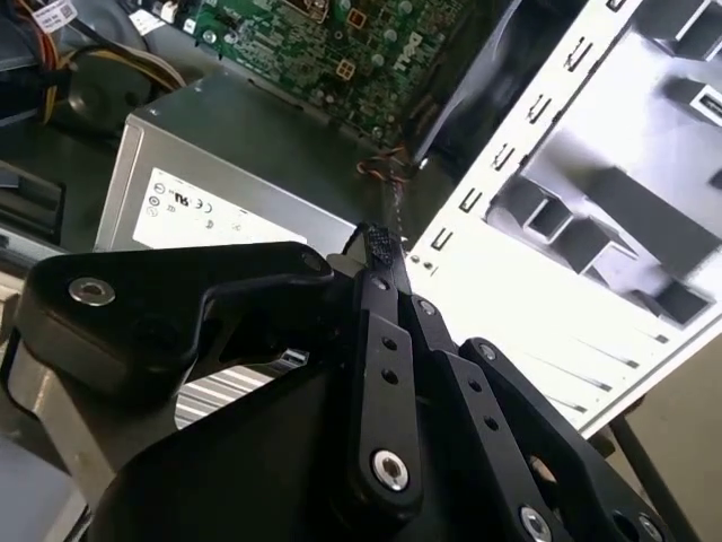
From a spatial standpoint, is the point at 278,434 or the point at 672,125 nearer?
the point at 278,434

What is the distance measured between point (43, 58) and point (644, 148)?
42.8cm

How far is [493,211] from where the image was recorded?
0.381m

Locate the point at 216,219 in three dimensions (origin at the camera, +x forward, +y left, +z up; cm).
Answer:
(21.8, 7.0, 2.5)

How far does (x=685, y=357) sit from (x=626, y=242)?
18.4 cm

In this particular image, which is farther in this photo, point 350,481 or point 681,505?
point 681,505

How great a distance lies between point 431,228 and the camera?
202mm

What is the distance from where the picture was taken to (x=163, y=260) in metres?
0.085

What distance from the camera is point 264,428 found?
0.068 m

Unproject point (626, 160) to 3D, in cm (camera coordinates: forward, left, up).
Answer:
(35.2, -21.2, 8.7)

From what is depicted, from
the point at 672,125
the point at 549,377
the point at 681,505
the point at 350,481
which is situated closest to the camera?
the point at 350,481

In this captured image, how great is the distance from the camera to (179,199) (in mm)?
212

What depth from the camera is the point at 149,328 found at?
70mm

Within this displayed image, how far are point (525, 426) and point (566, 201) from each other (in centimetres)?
32.0

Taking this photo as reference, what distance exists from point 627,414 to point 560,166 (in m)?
1.741

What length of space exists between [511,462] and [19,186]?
24.7cm

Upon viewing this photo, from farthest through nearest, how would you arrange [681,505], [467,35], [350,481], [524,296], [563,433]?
[681,505] → [524,296] → [467,35] → [563,433] → [350,481]

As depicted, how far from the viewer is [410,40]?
11.94 inches

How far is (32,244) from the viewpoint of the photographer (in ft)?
0.707

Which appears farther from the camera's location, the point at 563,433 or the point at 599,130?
the point at 599,130

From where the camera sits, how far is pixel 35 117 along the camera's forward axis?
0.981 feet

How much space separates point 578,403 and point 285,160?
449 millimetres

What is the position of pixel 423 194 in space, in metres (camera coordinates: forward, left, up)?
(0.243, -0.035, 0.041)
